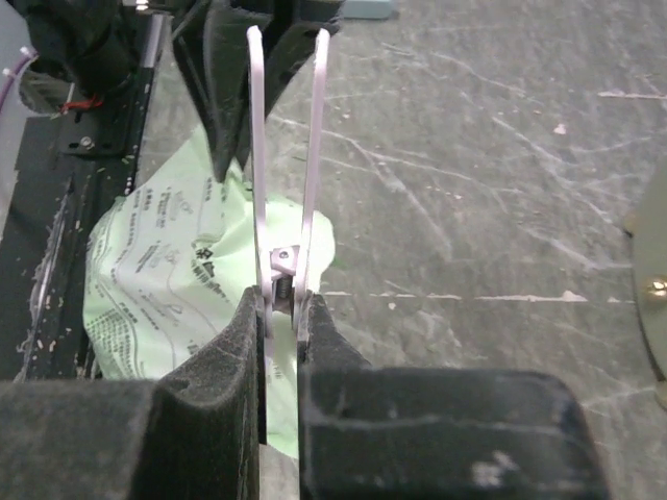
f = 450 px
3D distance between the spot at (x=578, y=168) and the spot at (x=372, y=39) ... 10.3 in
camera proximity the spot at (x=115, y=278) vs the spot at (x=578, y=168) ... the spot at (x=115, y=278)
extra depth of the spot at (x=179, y=135) over the spot at (x=179, y=180) ... 5.5 in
d(the spot at (x=179, y=135), the spot at (x=115, y=278)) ... 8.7 in
camera range to the spot at (x=578, y=183) ... 18.0 in
direct distance the spot at (x=578, y=183)–the spot at (x=179, y=180) ... 14.9 in
the spot at (x=372, y=39) camera range ... 20.2 in
the spot at (x=412, y=81) z distance from camera ... 19.5 in
